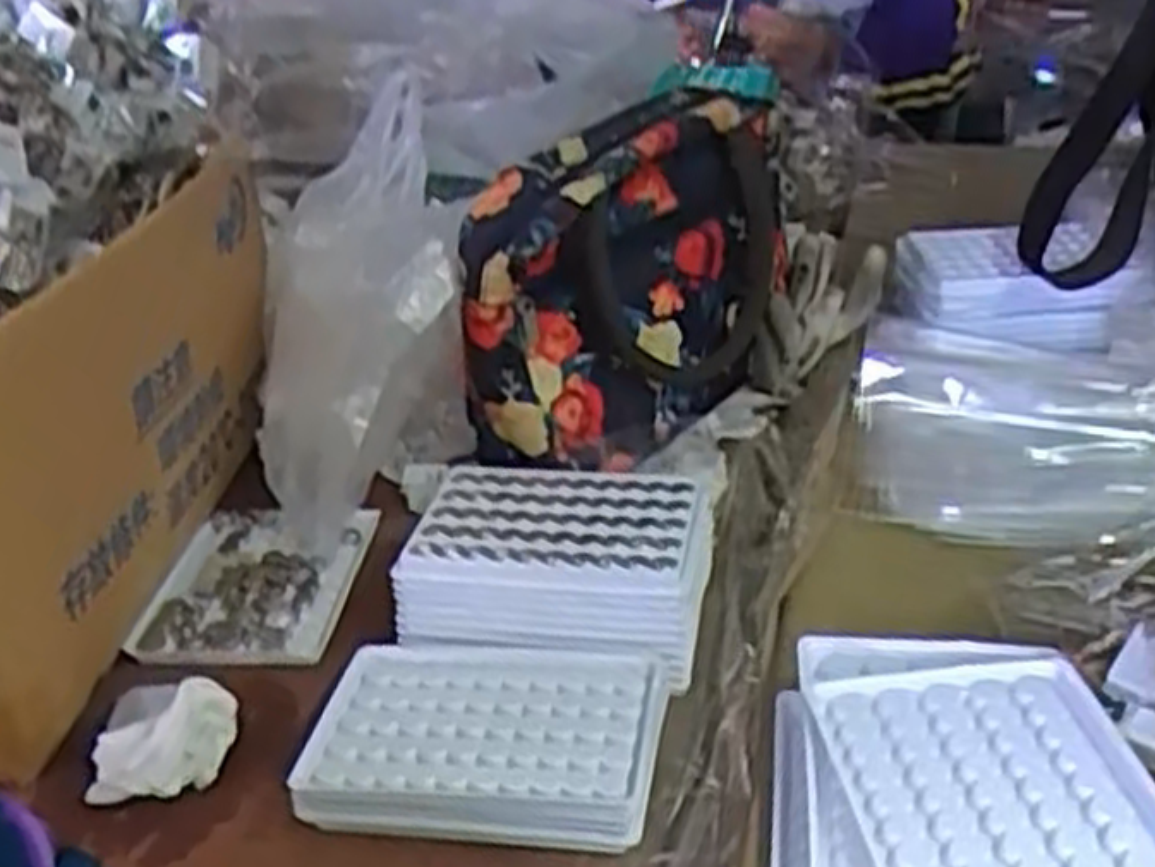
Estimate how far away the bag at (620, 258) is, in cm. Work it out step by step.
Edges: (627, 108), (625, 470)
True span ~ 19.1 cm
Span in pixels = sqrt((627 - 625)**2 + (470 - 108)**2) = 362 px
Focal length ~ 1320 px
Distance from the camera = focal length * true span / span in pixels = 1320 * 19.1 / 362 = 69.6 cm
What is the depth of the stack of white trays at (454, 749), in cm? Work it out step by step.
Edges: (310, 734), (655, 765)
True span ~ 13.6 cm
Span in pixels = sqrt((655 - 310)**2 + (765 - 734)**2) = 346 px
Distance from the camera = focal length * true span / span in pixels = 1320 * 13.6 / 346 = 51.9 cm
